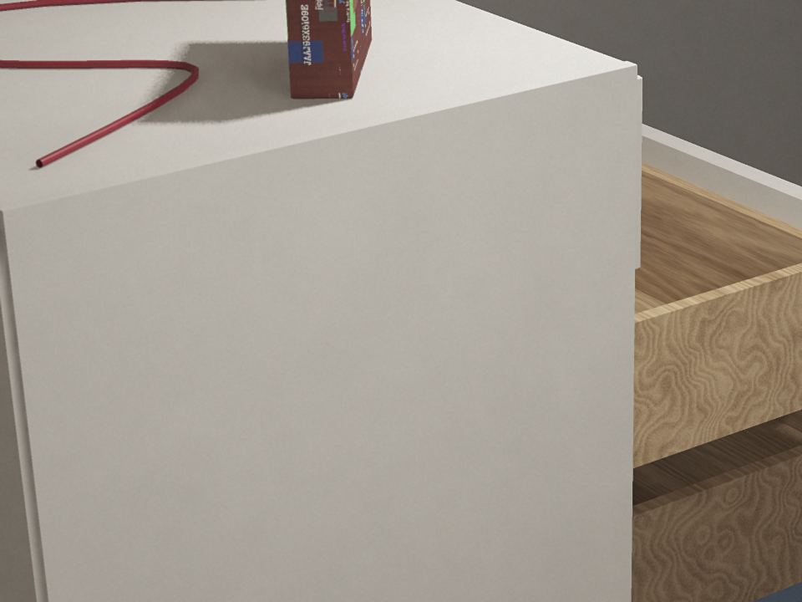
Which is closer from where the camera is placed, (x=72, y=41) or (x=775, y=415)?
(x=72, y=41)

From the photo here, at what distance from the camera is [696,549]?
1.010 metres

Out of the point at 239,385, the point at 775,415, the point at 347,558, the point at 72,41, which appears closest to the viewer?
the point at 239,385

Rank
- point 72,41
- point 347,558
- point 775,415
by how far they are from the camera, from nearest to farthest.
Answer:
point 347,558, point 72,41, point 775,415

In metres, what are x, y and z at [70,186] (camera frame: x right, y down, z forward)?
(-0.122, -0.042, 0.759)

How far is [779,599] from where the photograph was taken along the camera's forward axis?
1438mm

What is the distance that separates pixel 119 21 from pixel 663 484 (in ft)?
1.348

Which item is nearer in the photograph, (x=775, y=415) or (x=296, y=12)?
(x=296, y=12)

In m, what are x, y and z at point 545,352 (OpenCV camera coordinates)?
(0.063, 0.022, 0.898)

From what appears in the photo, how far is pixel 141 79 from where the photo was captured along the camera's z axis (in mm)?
881

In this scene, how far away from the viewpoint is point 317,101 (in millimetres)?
843

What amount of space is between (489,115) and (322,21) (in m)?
0.078

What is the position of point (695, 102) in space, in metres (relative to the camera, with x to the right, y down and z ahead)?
(0.276, -0.186, 1.932)

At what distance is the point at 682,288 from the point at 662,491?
0.117m

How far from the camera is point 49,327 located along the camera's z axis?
76.1cm

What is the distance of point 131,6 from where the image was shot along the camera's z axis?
992mm

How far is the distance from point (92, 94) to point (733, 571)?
15.96 inches

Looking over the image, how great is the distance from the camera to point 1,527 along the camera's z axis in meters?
0.817

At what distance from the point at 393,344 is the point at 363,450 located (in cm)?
4.7

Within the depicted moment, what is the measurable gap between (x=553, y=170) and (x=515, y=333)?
0.238 ft

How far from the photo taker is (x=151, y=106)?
836 millimetres

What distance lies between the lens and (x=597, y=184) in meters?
0.883
